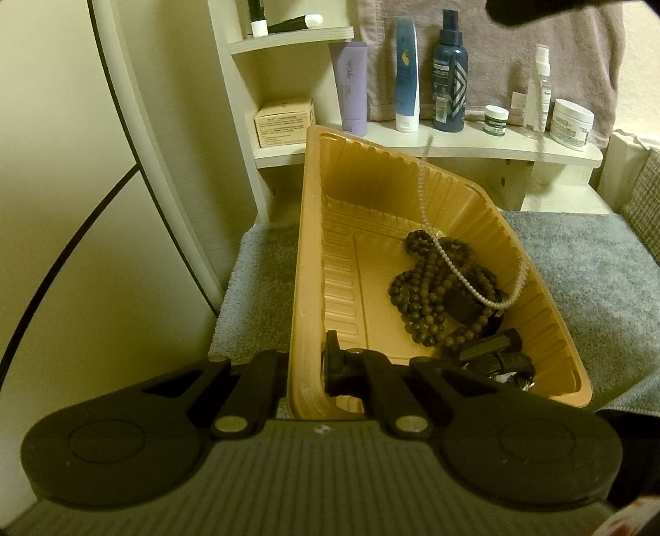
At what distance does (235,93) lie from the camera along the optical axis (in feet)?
0.867

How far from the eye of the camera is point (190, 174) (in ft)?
1.421

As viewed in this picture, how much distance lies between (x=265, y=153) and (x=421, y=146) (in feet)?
0.557

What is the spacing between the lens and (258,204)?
0.354 metres

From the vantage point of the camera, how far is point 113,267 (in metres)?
0.319

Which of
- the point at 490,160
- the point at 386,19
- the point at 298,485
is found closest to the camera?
the point at 298,485

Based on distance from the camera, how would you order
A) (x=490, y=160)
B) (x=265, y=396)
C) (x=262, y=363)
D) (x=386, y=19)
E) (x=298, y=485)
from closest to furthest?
1. (x=298, y=485)
2. (x=265, y=396)
3. (x=262, y=363)
4. (x=386, y=19)
5. (x=490, y=160)

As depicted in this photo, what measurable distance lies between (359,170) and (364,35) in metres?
0.168

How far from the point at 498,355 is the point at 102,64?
538mm

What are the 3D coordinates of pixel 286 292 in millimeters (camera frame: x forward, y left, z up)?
(297, 36, -28)

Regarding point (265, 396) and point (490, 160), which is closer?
point (265, 396)

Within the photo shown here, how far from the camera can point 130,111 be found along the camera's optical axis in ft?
1.059

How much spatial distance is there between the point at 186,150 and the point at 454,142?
370 mm

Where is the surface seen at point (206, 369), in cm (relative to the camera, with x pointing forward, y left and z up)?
(8.1, 3.4, -3.1)

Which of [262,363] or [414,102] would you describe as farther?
[414,102]

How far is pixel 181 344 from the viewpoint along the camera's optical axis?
45.5 cm

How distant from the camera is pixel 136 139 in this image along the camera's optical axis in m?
0.346

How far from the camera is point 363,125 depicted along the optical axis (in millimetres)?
320

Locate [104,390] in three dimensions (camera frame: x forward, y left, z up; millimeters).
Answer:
(271, 256, -149)

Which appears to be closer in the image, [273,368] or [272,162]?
[273,368]

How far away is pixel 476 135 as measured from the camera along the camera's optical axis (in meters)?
0.315

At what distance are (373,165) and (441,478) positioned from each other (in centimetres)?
30.9

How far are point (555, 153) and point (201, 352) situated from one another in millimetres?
647
